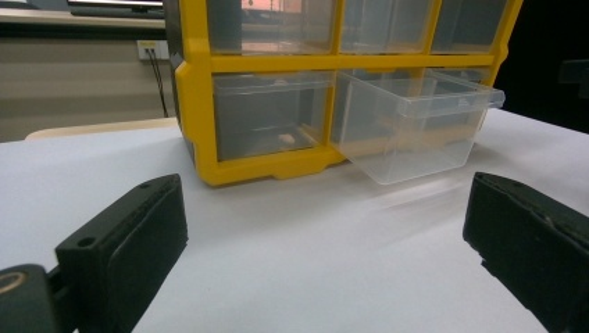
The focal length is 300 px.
Can you tell how much farther the camera is from the spot at 527,153 than from the spot at 6,201? Answer: 164 mm
